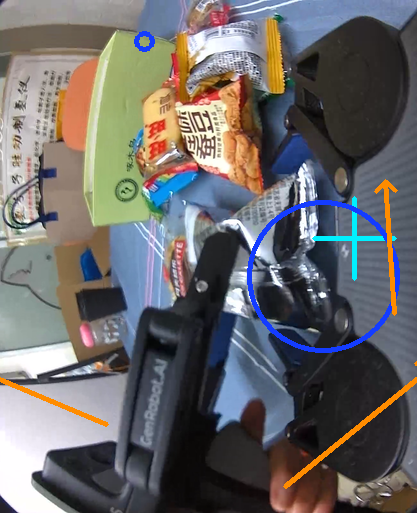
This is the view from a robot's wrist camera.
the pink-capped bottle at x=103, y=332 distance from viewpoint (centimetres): 57.4
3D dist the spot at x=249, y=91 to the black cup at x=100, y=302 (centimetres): 55.5
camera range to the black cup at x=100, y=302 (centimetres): 52.5
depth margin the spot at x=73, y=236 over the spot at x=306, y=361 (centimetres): 81.2
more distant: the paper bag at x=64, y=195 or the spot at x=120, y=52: paper bag at x=64, y=195
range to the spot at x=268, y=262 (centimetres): 12.4
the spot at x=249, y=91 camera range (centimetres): 11.7
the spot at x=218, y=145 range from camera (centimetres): 15.7
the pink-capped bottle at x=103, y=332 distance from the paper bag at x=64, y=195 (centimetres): 57.4
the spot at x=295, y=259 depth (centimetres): 12.0
